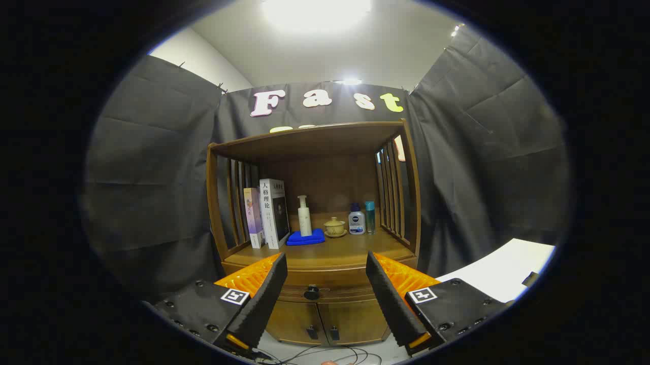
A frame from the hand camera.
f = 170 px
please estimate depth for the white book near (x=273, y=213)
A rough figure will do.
About 0.52 m from the camera.

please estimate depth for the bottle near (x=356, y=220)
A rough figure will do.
About 0.61 m from the camera.

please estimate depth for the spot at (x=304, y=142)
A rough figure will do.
About 0.48 m from the camera.

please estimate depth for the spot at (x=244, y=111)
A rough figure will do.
About 1.10 m from the camera.

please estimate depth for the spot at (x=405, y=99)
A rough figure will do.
About 1.38 m from the camera.

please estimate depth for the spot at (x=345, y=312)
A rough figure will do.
About 0.35 m from the camera.

